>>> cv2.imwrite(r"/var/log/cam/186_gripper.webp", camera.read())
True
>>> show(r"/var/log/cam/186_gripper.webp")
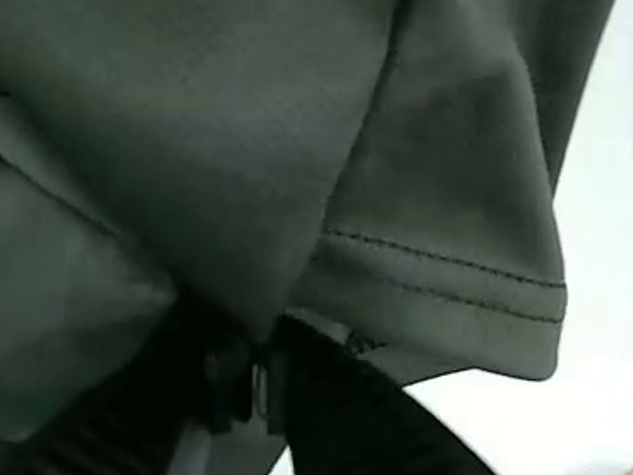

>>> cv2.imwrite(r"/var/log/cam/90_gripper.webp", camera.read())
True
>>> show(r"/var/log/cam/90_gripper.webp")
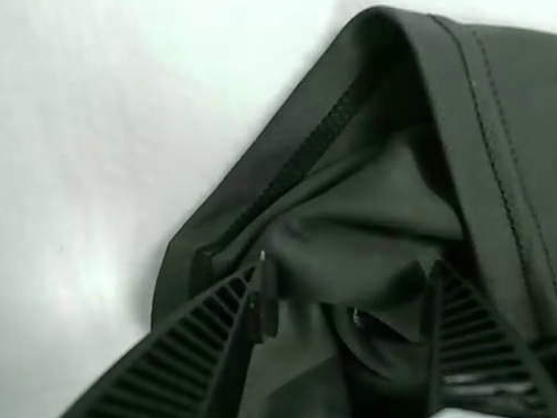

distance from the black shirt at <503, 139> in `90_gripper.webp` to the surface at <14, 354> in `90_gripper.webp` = 15.0 cm
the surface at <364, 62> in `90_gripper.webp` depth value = 12.4 cm
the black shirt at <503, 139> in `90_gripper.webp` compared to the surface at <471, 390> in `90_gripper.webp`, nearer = The surface at <471, 390> in `90_gripper.webp`
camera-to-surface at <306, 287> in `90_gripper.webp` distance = 12.3 cm
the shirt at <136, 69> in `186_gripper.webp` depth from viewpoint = 10.4 cm
